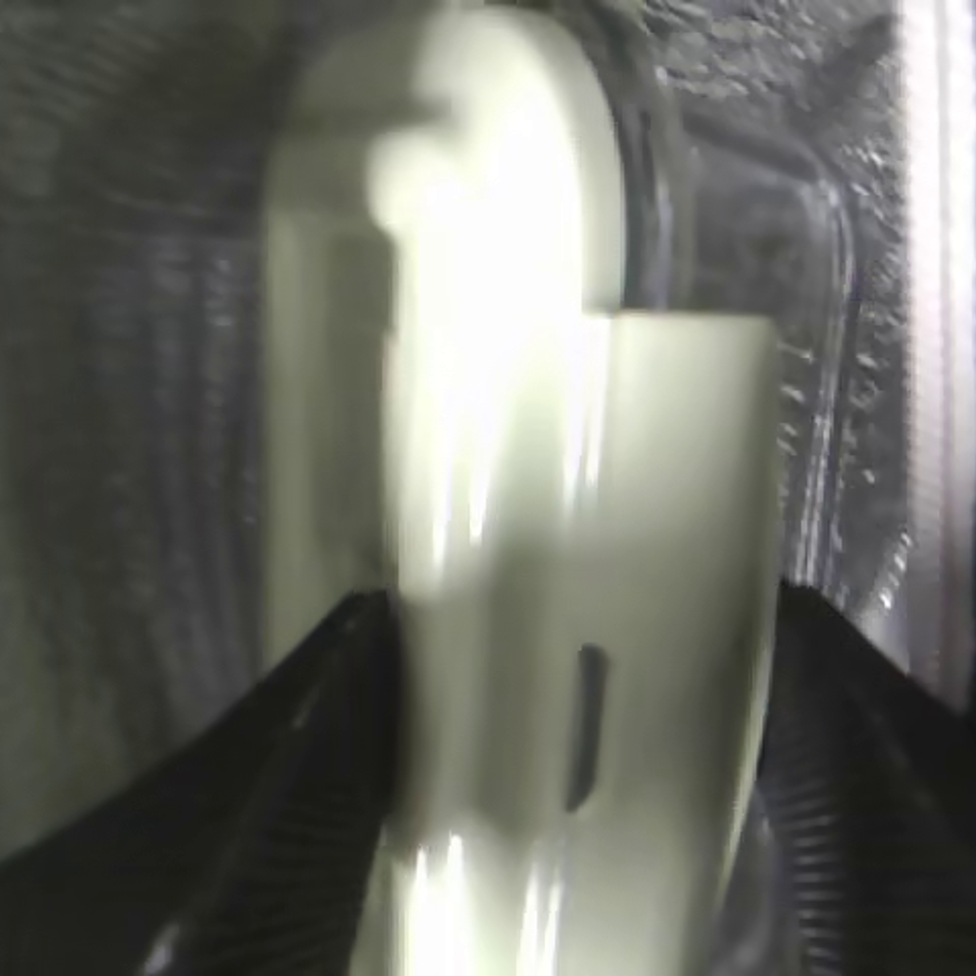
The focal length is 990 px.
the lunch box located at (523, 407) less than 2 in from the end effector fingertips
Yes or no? yes
